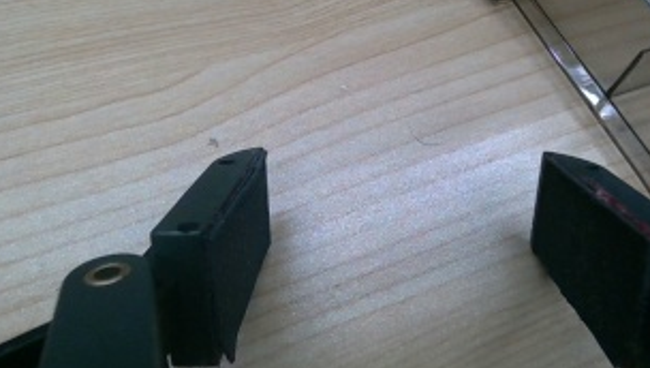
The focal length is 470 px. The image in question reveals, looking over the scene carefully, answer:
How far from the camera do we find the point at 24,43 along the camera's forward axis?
0.177 meters

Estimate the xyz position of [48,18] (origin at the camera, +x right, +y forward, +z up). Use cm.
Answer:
(-10.7, 18.4, 6.5)

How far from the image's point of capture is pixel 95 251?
140 mm

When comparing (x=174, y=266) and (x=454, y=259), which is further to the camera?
(x=454, y=259)

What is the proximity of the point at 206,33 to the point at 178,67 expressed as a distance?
0.78 inches

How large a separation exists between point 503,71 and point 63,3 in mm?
177

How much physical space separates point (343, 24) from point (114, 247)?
118 millimetres

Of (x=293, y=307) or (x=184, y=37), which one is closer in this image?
(x=293, y=307)

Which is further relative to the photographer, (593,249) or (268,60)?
(268,60)

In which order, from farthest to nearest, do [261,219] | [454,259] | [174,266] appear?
[454,259]
[261,219]
[174,266]

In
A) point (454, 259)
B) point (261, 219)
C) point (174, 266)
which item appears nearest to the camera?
point (174, 266)

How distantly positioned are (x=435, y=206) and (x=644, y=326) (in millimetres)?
84

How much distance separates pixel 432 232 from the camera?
148 millimetres

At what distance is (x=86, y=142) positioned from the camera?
158 mm

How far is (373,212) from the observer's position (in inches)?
5.93

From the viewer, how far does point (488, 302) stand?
5.50 inches

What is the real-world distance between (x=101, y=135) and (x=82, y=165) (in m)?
0.012

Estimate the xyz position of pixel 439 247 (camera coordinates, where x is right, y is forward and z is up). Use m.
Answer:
(0.036, 0.146, -0.020)

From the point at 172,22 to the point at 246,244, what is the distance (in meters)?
0.131

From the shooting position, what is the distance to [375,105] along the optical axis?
17.0 centimetres

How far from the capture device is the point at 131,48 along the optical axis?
0.587 ft

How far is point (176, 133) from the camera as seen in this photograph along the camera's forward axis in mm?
161

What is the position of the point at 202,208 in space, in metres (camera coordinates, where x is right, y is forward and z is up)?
(-0.020, 0.078, -0.004)
